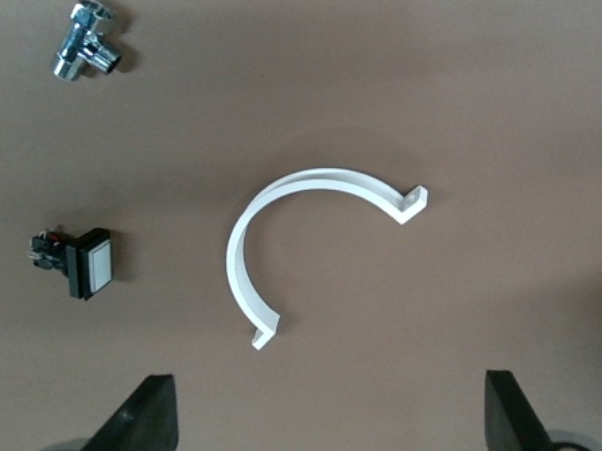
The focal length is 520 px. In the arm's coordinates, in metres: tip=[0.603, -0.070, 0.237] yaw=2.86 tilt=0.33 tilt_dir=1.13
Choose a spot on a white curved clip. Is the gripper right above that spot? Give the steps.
White curved clip: pixel (240, 226)
Spot straight below the gripper: (369, 134)
Offset right in the picture: about -0.100 m
Offset up in the picture: about -0.067 m
Picture right, in the arm's axes = (cos(yaw), sin(yaw)) = (cos(2.86), sin(2.86)) = (-0.961, 0.278)
Picture up, in the arm's axes = (-sin(yaw), cos(yaw)) = (-0.278, -0.961)
Move = offset right * picture right + offset up * picture up = -0.100 * (-0.961, 0.278) + (-0.067) * (-0.278, -0.961) = (0.115, 0.037) m
Target = tip + move = (0.603, -0.070) + (0.115, 0.037) = (0.718, -0.033) m
Length of the move = sqrt(0.115^2 + 0.037^2) = 0.121 m
Lined up (within 0.02 m)? 0.121 >= 0.02, so no
